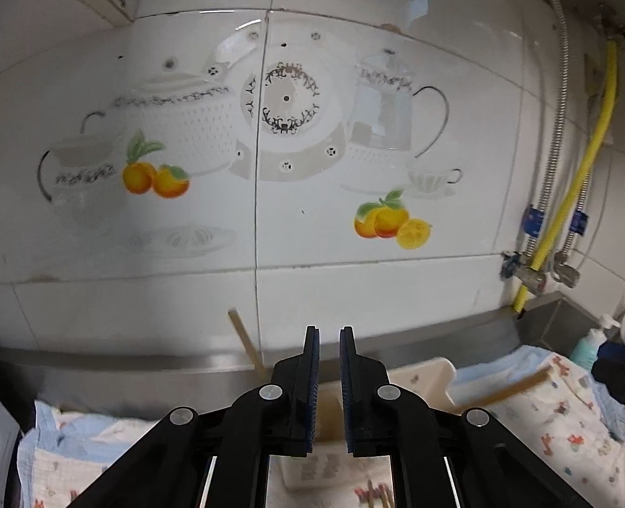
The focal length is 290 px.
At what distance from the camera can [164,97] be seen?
0.649ft

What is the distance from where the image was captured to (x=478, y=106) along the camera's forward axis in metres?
0.269

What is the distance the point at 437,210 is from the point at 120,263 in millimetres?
351

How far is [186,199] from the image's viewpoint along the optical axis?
24.2 cm

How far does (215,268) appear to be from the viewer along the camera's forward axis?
27.7 centimetres

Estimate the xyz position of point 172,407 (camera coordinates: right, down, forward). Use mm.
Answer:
(-183, 195, 304)

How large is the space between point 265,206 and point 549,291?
0.609 m

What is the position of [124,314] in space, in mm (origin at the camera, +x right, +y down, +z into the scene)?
(-210, 65, 270)

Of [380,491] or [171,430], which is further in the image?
[380,491]

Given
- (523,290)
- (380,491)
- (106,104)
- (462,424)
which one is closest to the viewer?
(462,424)

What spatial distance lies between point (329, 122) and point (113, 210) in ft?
0.715

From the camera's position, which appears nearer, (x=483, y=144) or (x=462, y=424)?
(x=462, y=424)

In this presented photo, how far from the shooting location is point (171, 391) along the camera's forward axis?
0.964ft

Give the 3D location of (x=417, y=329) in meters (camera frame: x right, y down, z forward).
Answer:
(0.148, 0.107, 0.384)

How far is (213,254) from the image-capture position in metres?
0.271

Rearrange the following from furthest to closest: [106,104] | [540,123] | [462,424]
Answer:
[540,123]
[106,104]
[462,424]

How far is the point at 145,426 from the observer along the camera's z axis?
276 millimetres

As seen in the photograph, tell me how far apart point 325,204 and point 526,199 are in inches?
12.67

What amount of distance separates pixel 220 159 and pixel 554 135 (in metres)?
0.419

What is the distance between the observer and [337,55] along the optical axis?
218mm

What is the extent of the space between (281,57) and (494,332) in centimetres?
50.8

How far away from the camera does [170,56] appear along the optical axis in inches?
7.19

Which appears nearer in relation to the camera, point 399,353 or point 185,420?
point 185,420
